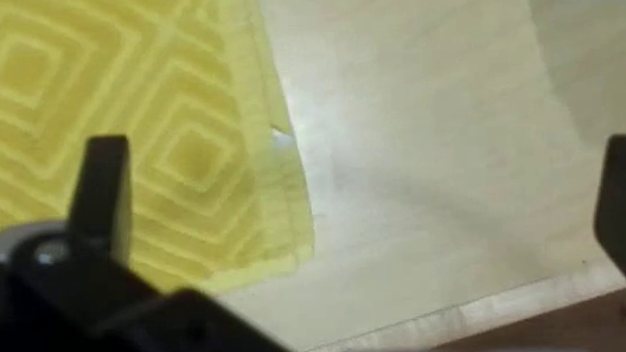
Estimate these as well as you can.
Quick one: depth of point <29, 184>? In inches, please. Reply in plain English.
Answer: The estimated depth of point <29, 184> from the camera is 12.6 in.
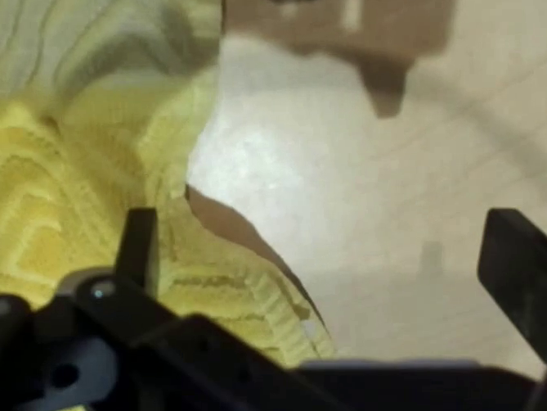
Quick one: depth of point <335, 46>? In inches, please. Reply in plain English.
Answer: The estimated depth of point <335, 46> from the camera is 7.6 in.
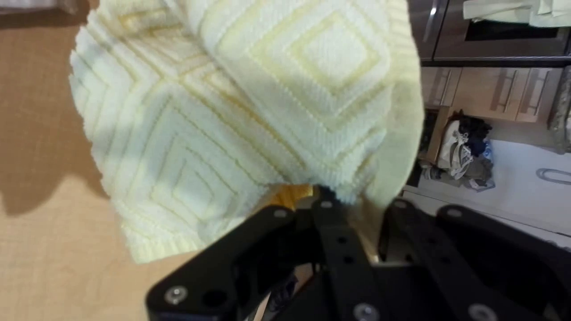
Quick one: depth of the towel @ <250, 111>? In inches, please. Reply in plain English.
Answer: The estimated depth of the towel @ <250, 111> from the camera is 5.2 in.
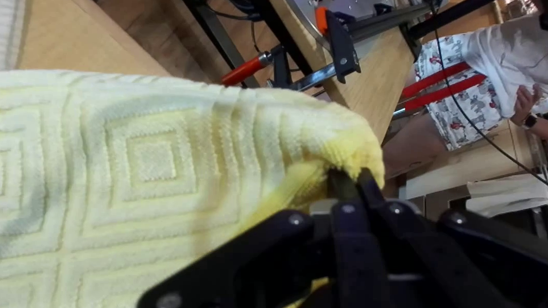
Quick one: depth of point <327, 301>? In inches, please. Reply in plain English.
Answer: The estimated depth of point <327, 301> from the camera is 3.5 in.
